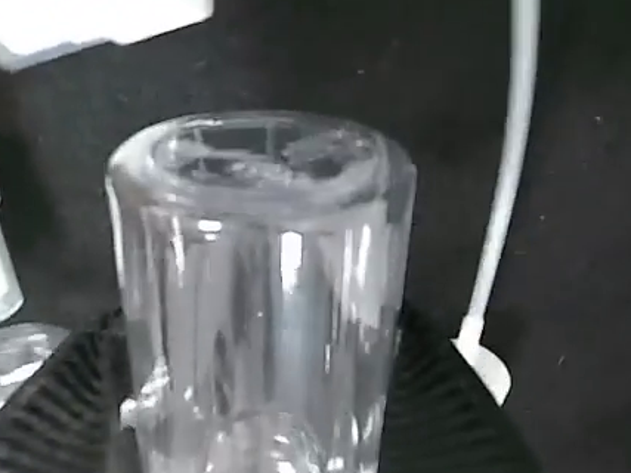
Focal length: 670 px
Of the two, pixel (584, 438) and pixel (322, 50), which is closest to the camera?
pixel (322, 50)
Of the two, pixel (114, 371) and pixel (374, 37), which is closest to the camera?
pixel (114, 371)
Of the two, pixel (40, 308) and pixel (614, 82), which is closest to the camera?
pixel (614, 82)
What's the depth of pixel (0, 105) in this frame (inches)? No need to be exact. Spell it out.
six inches
How far apart, point to point, are pixel (114, 371) and pixel (614, 82) (inches)? No need to be exact. Spell it out.
five inches
